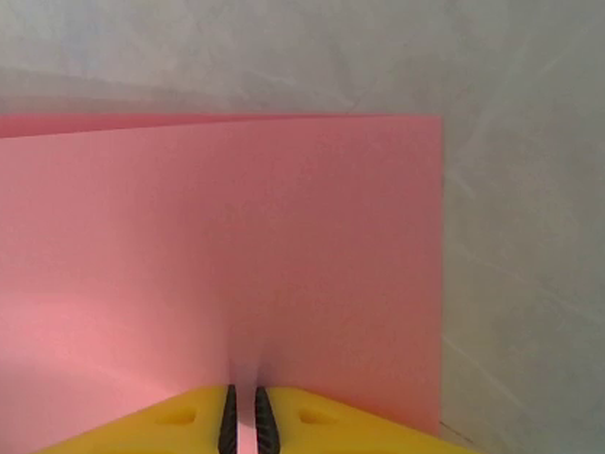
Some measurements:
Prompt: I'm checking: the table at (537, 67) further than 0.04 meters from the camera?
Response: yes

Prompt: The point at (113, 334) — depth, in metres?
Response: 0.094 meters

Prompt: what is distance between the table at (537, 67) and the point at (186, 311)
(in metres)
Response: 0.057 meters

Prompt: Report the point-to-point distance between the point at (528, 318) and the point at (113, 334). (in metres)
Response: 0.064 meters

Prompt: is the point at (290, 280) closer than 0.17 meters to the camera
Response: yes

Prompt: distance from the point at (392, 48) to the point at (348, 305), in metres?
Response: 0.033 meters

